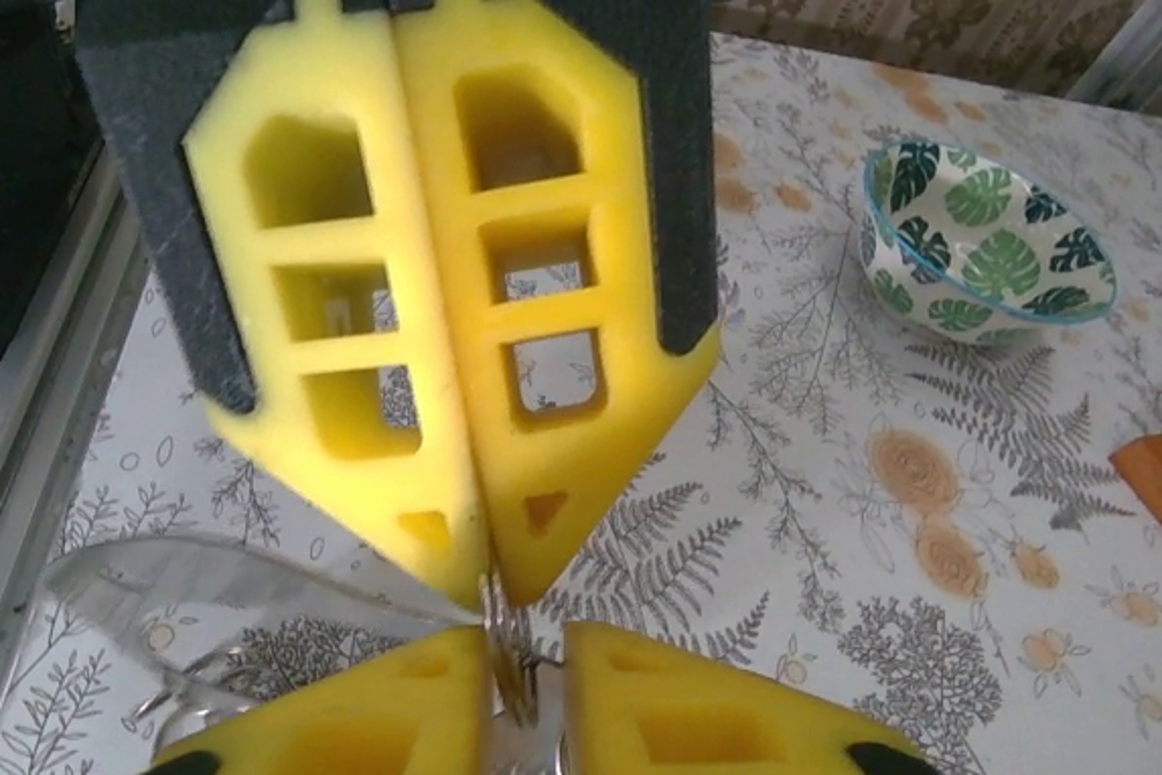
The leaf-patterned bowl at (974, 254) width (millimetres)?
115 mm
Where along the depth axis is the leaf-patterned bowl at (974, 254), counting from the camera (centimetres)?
41.4 cm
